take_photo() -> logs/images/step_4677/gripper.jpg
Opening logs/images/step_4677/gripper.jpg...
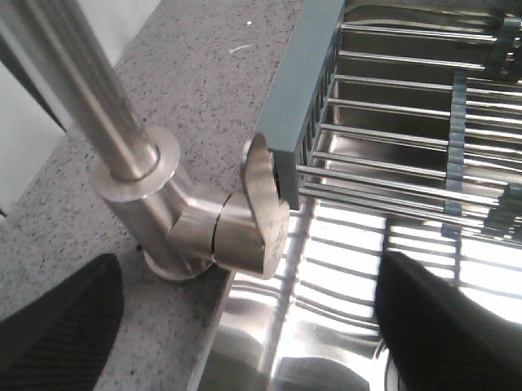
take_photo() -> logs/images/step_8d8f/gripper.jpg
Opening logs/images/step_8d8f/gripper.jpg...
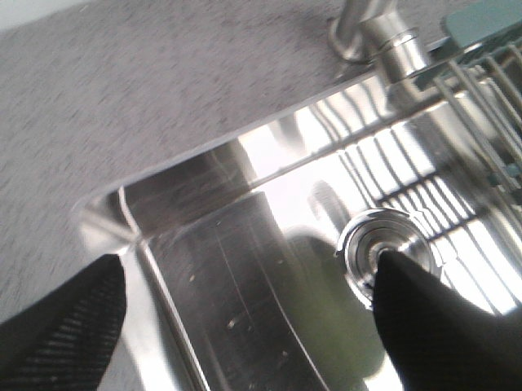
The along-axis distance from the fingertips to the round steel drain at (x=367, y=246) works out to 335mm.
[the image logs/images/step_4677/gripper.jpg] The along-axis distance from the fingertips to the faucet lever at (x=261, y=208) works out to 60mm.
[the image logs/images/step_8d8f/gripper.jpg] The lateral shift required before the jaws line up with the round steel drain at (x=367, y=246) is 151mm to the right.
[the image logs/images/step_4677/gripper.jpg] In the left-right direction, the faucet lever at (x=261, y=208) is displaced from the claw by 5mm to the right.
